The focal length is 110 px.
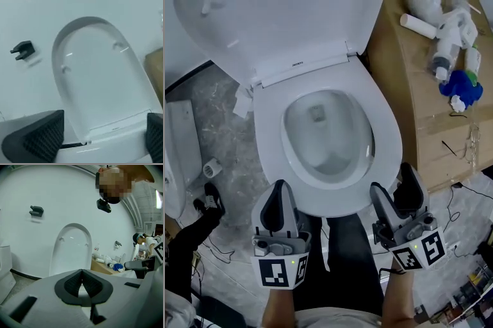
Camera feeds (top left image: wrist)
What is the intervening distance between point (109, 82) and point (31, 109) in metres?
0.96

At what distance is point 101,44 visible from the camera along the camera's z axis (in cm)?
45.0

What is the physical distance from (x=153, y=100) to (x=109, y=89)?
7.48 inches

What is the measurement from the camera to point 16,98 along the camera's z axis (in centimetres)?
117.9

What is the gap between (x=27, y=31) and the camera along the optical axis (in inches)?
32.63

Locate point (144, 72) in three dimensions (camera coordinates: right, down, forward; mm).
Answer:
(228, -27, 371)

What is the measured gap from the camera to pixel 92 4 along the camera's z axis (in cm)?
58.9

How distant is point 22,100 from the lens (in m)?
1.14

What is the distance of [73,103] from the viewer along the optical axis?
0.54 meters

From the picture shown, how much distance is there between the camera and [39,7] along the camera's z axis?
0.72m

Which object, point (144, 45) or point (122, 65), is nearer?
point (122, 65)

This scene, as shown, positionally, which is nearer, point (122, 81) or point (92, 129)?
point (122, 81)

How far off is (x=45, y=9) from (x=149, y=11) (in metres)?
0.70

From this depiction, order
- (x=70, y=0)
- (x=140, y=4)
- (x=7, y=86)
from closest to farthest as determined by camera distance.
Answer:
(x=140, y=4), (x=70, y=0), (x=7, y=86)

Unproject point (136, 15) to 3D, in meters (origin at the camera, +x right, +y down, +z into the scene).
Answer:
(0.309, -0.380, 0.528)

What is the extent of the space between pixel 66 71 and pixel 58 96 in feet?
1.56

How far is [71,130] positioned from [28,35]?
2.962 ft

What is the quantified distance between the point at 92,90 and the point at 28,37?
0.69 meters

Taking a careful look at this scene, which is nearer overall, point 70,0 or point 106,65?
point 106,65

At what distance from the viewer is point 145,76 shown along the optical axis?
14.85 inches

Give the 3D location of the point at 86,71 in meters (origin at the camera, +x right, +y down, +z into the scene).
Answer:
(0.019, -0.042, 0.499)

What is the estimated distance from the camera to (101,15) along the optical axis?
60.1 cm

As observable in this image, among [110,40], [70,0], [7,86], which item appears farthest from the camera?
[7,86]
